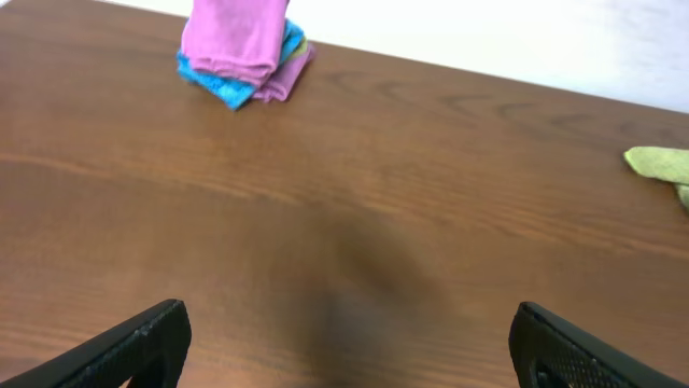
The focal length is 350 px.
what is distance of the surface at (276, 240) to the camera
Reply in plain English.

384 millimetres or so.

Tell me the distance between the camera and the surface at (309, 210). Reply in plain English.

The depth is 413 millimetres.

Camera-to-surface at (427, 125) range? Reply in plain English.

Around 536 millimetres.

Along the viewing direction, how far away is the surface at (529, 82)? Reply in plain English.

It's about 657 millimetres away.

